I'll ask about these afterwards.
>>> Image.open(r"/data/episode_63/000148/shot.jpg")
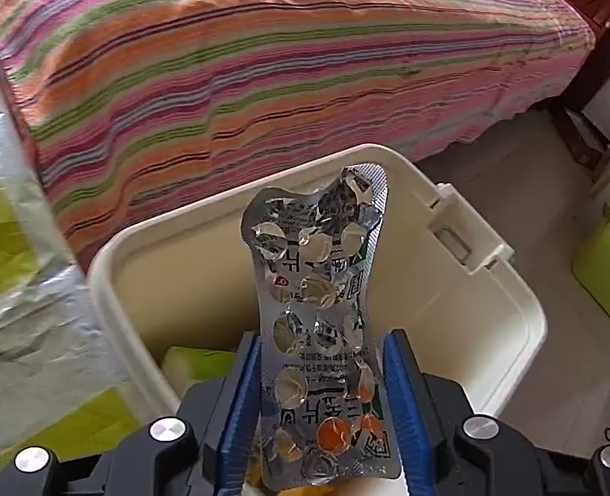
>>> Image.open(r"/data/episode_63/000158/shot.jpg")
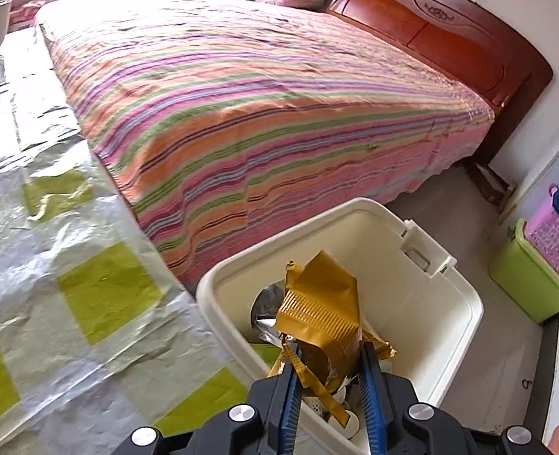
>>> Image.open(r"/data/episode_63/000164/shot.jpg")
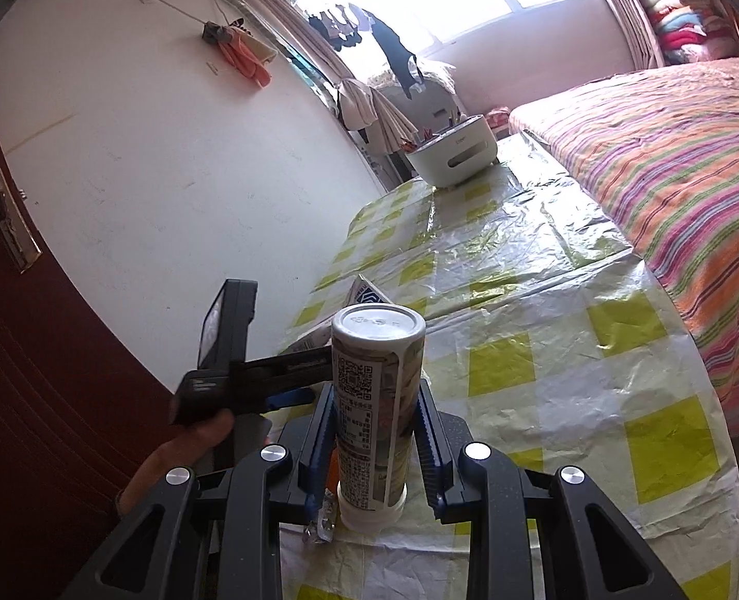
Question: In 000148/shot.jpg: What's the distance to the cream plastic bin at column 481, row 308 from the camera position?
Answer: 11 inches, roughly.

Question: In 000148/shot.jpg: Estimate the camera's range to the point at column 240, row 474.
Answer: The point at column 240, row 474 sits about 3 inches away.

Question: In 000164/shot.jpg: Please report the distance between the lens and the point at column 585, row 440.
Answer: I'd estimate 6 inches.

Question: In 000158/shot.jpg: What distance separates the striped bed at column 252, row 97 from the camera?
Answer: Depth: 16 inches.

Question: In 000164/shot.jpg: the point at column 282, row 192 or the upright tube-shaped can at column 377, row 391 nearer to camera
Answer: The upright tube-shaped can at column 377, row 391, I think.

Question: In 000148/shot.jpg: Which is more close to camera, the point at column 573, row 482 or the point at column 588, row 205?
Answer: The nearer one is the point at column 573, row 482.

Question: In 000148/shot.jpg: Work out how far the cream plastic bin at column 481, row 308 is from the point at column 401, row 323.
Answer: approx 3 inches

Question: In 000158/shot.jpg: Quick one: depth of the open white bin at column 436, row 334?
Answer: 11 inches.

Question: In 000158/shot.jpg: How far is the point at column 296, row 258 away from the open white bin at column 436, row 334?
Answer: Just about 6 inches.

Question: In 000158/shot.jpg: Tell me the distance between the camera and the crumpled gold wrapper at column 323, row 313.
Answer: It's roughly 4 inches from the lens.

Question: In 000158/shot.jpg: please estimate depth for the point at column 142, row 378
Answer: It's roughly 6 inches from the lens.

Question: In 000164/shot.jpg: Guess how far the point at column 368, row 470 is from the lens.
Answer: The depth is 4 inches.

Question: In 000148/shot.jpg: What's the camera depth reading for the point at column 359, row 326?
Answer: 5 inches, roughly.

